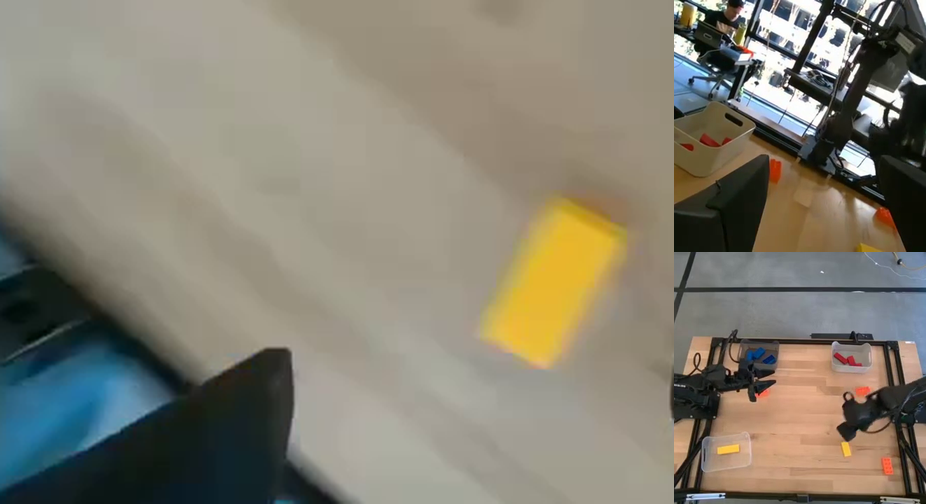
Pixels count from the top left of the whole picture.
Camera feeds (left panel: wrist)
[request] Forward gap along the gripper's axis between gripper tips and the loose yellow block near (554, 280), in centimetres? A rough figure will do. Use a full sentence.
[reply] The axial distance from the jaws to the loose yellow block near (554, 280) is 13cm.
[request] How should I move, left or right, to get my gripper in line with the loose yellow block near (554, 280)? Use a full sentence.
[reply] Measured against the claw, the loose yellow block near (554, 280) lies right.
